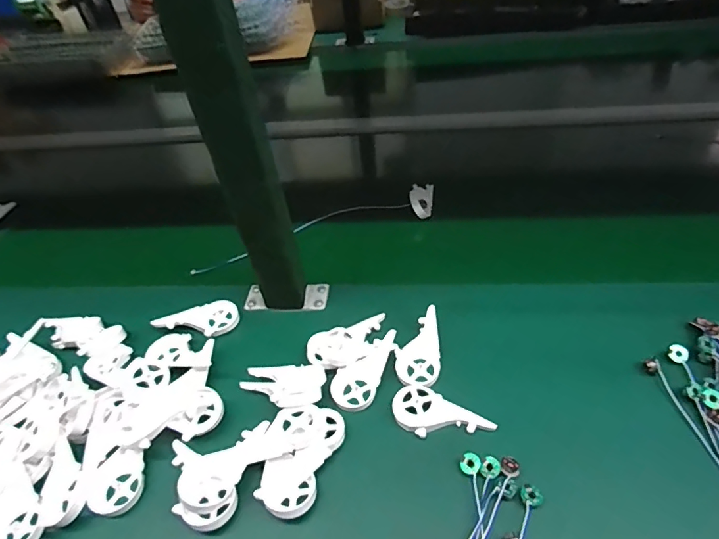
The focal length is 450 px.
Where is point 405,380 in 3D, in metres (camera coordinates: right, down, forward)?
(0.048, 0.114, 0.463)

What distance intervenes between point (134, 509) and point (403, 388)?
26.2 cm

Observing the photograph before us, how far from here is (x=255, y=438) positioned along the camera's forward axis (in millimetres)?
423

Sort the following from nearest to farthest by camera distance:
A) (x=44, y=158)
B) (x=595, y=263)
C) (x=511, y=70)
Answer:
(x=595, y=263), (x=511, y=70), (x=44, y=158)

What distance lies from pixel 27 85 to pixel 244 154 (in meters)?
1.177

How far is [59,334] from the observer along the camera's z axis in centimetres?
54.4

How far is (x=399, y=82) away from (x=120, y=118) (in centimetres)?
80.4

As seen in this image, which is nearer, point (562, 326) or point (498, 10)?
point (562, 326)

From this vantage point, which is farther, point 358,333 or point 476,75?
point 476,75

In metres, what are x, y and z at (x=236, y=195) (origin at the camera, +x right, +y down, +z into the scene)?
(-0.120, -0.072, 0.445)

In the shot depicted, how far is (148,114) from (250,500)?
3.952ft

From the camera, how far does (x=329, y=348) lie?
1.581ft

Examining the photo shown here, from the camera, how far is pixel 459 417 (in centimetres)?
42.5

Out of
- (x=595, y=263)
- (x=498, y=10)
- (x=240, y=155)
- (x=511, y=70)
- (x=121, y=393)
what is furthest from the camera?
(x=511, y=70)

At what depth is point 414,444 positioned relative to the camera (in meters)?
0.418

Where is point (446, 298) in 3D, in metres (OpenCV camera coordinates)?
(0.101, 0.034, 0.517)

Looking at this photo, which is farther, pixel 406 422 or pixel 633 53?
pixel 633 53

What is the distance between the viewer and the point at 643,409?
42.0cm

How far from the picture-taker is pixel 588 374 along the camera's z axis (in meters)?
0.453

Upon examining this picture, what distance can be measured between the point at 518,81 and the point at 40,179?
158.5 cm

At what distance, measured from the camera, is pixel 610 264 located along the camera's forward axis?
53.7cm

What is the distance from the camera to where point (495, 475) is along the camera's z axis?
38.2 centimetres

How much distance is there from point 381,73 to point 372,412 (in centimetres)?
108.2
